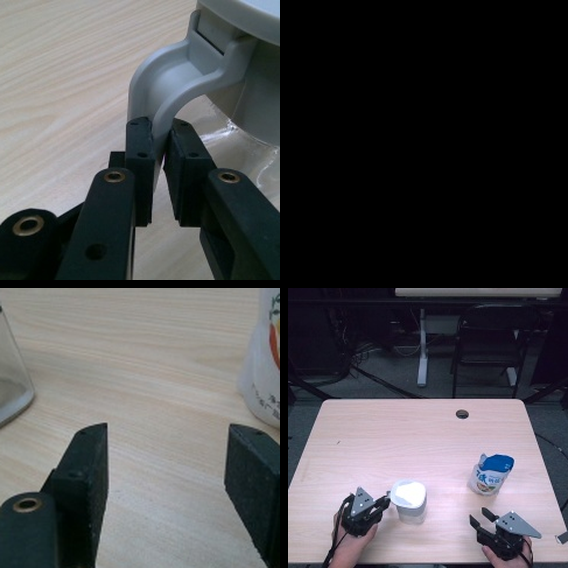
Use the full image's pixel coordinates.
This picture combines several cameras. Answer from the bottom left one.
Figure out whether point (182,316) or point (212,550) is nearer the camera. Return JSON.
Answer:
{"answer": "point (212,550)"}
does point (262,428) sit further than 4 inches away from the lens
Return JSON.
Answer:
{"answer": true}
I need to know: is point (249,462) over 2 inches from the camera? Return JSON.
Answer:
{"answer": true}
